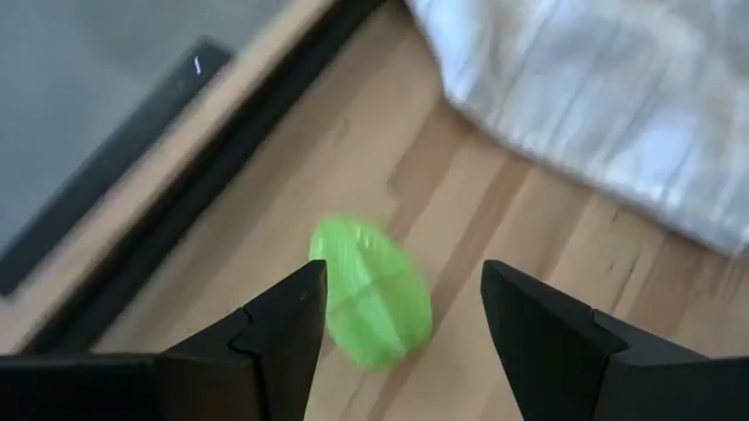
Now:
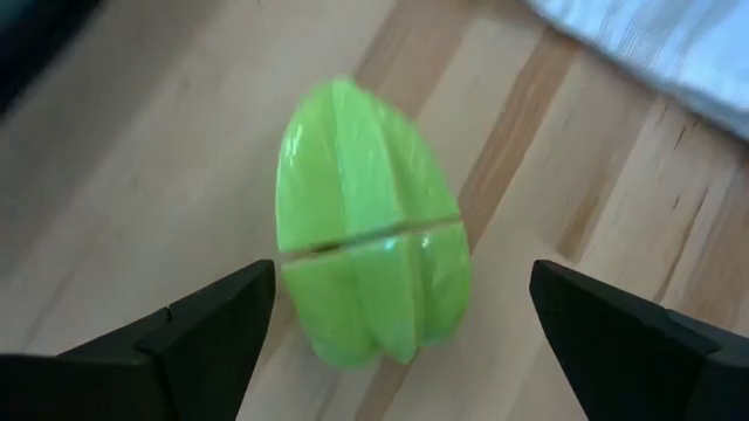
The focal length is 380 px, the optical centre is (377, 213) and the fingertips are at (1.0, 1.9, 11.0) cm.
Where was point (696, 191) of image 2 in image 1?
[628, 259]
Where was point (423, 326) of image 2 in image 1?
[407, 339]
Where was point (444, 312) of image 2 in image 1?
[418, 329]
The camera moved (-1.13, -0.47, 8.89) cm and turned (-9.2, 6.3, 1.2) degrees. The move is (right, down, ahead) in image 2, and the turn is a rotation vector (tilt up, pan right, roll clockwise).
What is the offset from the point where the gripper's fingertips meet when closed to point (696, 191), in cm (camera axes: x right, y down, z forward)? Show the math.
Match in image 1: (628, 259)
Lens distortion: small
Without the rotation = (628, 259) rotated by (9.2, -6.3, -1.2) degrees = (571, 192)
Disparity in x = 571 − 696 = -125 px
Pixels from centre = 571 − 377 = 194 px
Depth = (focal length × move right − pixels from centre × move ahead) ÷ disparity = (380 × (-1.13) − 194 × 8.89) ÷ (-125) = (-429.4 − 1724.66) ÷ (-125) = -2154.06 ÷ (-125) = 17.2 cm
Right of the camera ≈ 14.7 cm
Down from the camera ≈ -1.0 cm
From the fingertips = (right, down, depth) − fingertips = (14.7, -1.0, 17.2) − (1.0, 1.9, 11.0) = (13.7, -2.9, 6.2) cm
Between the fingers? no
